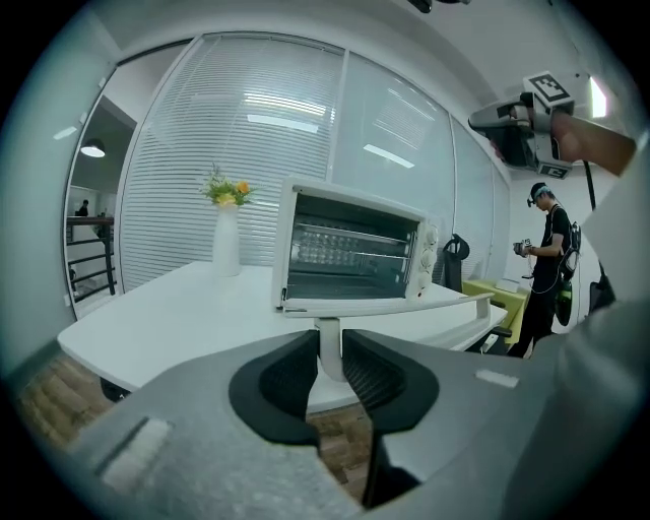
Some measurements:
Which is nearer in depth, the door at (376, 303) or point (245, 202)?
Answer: The door at (376, 303).
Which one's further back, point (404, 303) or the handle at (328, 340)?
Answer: Point (404, 303).
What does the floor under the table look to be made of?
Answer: It looks like wood or wood-effect planks.
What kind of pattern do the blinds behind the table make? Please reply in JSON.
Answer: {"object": "blinds", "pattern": "thin horizontal stripes"}
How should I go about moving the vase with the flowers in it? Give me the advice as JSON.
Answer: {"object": "vase with flowers", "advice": "Hold it around the body, keep it upright and set it down gently so it doesn't tip over."}
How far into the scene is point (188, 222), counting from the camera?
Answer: 54.1 centimeters.
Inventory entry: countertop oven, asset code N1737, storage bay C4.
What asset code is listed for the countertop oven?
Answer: The asset code listed for the countertop oven is N1737.
